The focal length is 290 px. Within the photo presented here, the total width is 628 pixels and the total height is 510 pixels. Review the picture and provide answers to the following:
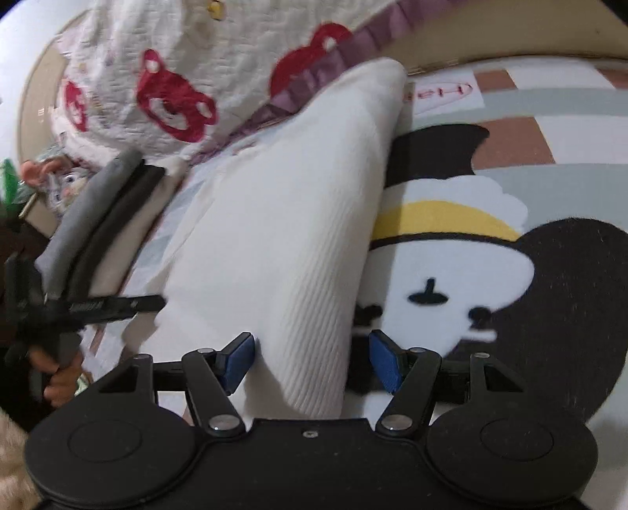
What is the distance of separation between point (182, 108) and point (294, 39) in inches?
12.07

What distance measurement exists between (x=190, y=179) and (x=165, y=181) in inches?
2.37

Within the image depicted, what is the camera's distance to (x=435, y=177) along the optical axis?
0.201 meters

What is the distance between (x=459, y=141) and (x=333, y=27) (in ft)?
0.865

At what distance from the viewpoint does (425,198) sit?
0.194m

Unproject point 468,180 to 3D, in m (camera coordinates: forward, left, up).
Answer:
(0.180, -0.114, 0.064)

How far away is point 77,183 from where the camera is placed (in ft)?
2.288

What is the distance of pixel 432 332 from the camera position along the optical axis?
0.465ft

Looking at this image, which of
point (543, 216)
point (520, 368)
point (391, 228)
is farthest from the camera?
point (391, 228)

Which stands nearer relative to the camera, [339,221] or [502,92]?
[339,221]

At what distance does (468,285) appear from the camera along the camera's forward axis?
14.3 cm

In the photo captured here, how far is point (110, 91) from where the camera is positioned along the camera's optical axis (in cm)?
49.5

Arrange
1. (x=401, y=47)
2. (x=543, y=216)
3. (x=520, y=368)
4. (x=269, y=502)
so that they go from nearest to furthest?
(x=269, y=502)
(x=520, y=368)
(x=543, y=216)
(x=401, y=47)

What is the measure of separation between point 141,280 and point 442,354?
0.449 m

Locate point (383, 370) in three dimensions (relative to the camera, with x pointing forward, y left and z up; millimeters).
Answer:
(106, -28, -41)

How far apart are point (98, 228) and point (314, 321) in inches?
20.86

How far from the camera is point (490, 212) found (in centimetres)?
15.8

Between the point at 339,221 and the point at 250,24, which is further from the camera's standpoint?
the point at 250,24

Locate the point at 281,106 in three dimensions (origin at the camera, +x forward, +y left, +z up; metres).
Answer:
(0.449, 0.053, 0.285)

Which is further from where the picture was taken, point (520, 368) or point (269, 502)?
point (520, 368)

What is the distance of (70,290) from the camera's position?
0.384 metres

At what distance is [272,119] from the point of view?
0.482m

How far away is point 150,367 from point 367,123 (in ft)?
0.698
